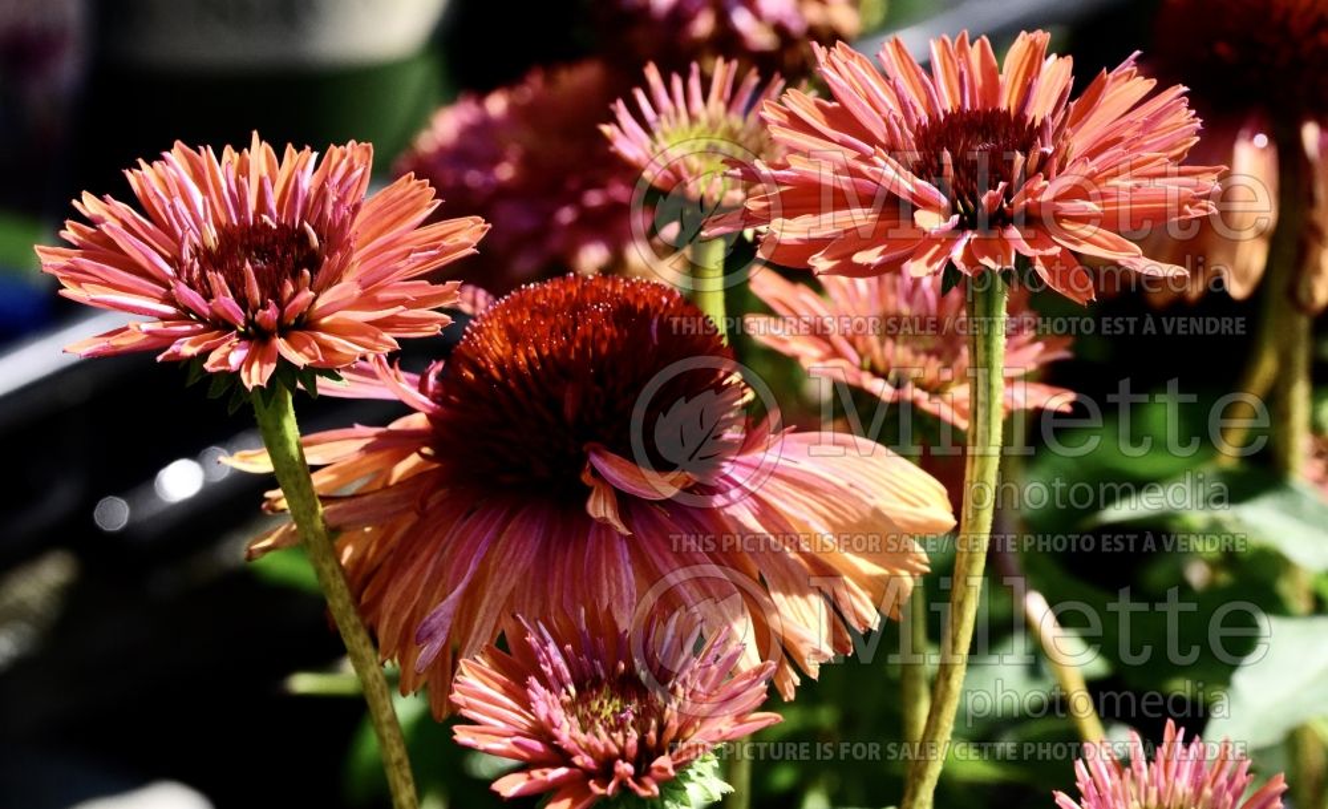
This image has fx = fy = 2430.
- the flower center disc at pixel x=579, y=384 width (real) (millimetres): 38
- the coneflower bloom at pixel x=607, y=489 max extent (millimetres): 88
- the flower center disc at pixel x=579, y=384–the coneflower bloom at pixel x=607, y=489 distance (millimetres): 20
